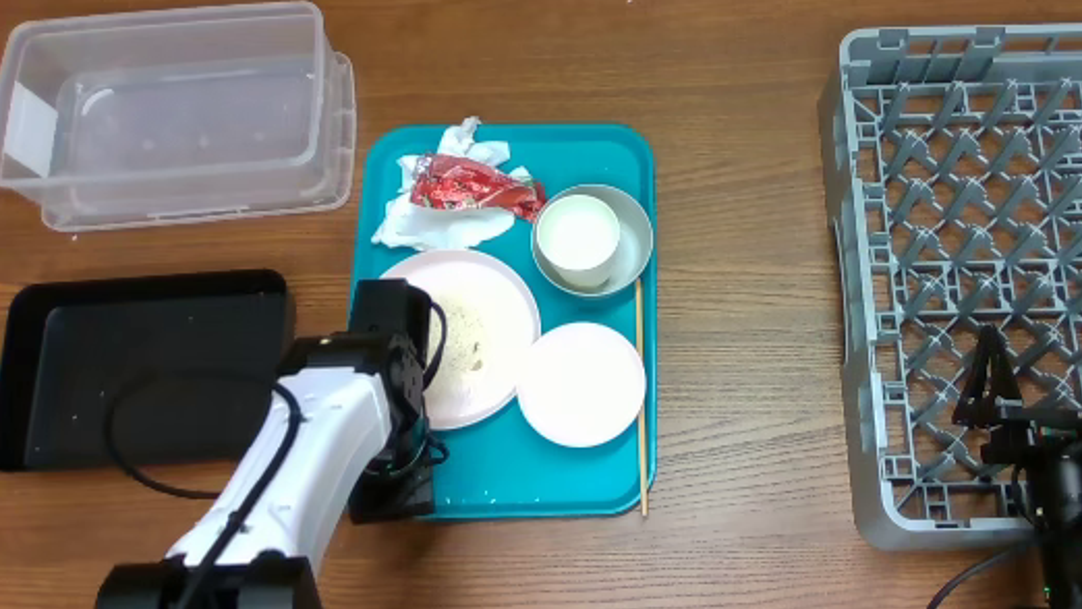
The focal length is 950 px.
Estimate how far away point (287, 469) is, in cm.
50.5
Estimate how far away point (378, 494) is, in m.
0.761
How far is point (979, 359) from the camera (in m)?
0.735
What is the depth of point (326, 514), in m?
0.516
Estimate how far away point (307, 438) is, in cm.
53.1
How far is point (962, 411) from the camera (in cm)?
72.6
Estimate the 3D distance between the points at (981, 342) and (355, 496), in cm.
50.9
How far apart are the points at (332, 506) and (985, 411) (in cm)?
45.1
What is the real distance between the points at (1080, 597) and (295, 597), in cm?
49.9
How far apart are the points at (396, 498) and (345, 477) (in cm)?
22.3
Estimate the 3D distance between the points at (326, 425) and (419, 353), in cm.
18.1
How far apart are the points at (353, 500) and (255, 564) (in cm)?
32.8
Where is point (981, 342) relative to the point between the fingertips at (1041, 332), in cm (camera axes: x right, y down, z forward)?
-5.1, 0.8, -1.1
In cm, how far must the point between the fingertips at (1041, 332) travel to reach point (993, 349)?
6.0
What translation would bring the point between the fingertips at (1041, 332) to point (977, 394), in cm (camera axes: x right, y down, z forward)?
-5.6, 4.8, -1.4
